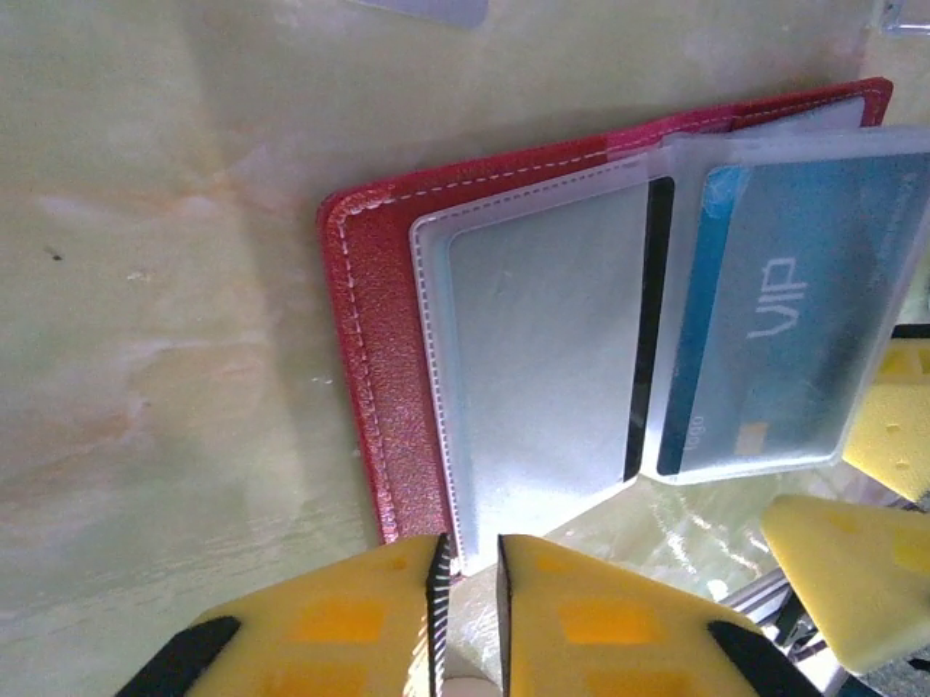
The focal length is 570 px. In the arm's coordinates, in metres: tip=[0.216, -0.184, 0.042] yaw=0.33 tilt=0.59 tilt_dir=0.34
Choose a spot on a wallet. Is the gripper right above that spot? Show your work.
Wallet: pixel (509, 414)
Going straight down, the gripper lands at: (400, 444)
Gap right in the image ≈ 0.022 m
Gap up in the image ≈ 0.001 m
Image right, in the arm's axes = (cos(yaw), sin(yaw)) = (cos(0.33), sin(0.33)) = (0.946, 0.324)
Image up, in the arm's axes = (-sin(yaw), cos(yaw)) = (-0.324, 0.946)
Move = gap right · image right + gap up · image up = 0.022 · (0.946, 0.324) + 0.001 · (-0.324, 0.946) = (0.020, 0.008) m
Target = tip + move = (0.216, -0.184) + (0.020, 0.008) = (0.236, -0.176) m
Length of the move = √(0.020² + 0.008²) = 0.022 m
Lined up (within 0.02 m)? 0.022 ≥ 0.02, so no
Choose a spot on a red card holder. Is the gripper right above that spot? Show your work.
Red card holder: pixel (364, 221)
Going straight down, the gripper lands at: (400, 444)
Gap right in the image ≈ -0.003 m
Gap up in the image ≈ 0.046 m
Image right, in the arm's axes = (cos(yaw), sin(yaw)) = (cos(0.33), sin(0.33)) = (0.946, 0.324)
Image up, in the arm's axes = (-sin(yaw), cos(yaw)) = (-0.324, 0.946)
Move = gap right · image right + gap up · image up = -0.003 · (0.946, 0.324) + 0.046 · (-0.324, 0.946) = (-0.018, 0.043) m
Target = tip + move = (0.216, -0.184) + (-0.018, 0.043) = (0.198, -0.141) m
Length of the move = √((-0.018)² + 0.043²) = 0.047 m
Lined up (within 0.02 m)? 0.047 ≥ 0.02, so no
